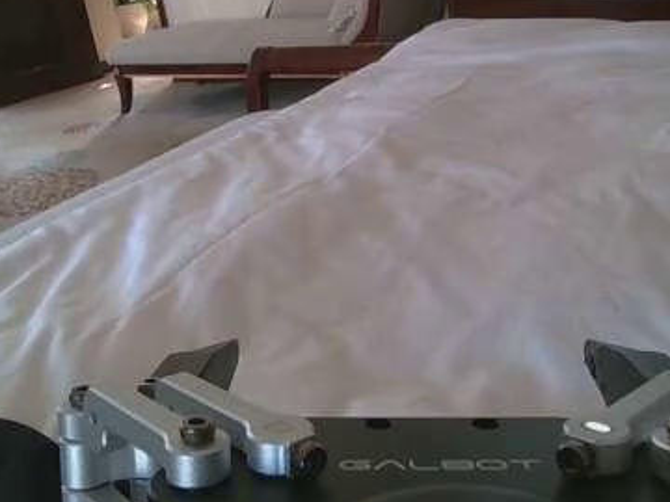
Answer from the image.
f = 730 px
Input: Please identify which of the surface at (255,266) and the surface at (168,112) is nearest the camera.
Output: the surface at (255,266)
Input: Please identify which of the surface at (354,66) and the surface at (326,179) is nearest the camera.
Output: the surface at (326,179)
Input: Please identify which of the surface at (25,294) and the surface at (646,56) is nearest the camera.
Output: the surface at (25,294)
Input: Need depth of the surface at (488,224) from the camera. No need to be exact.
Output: 644 millimetres
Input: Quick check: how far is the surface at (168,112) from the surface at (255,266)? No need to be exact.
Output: 3521 millimetres
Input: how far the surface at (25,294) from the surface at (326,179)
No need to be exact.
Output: 317 millimetres
